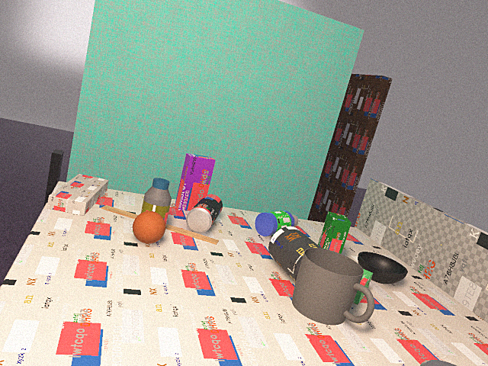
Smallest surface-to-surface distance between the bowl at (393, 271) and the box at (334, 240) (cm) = 3
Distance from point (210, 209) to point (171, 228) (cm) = 9
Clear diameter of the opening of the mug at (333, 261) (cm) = 9
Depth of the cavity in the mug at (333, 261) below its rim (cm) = 8
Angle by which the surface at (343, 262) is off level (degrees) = 90
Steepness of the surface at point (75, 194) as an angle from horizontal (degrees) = 0
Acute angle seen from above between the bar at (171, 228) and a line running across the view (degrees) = 11
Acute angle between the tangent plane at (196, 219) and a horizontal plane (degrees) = 90
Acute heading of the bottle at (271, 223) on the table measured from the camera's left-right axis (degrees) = 47
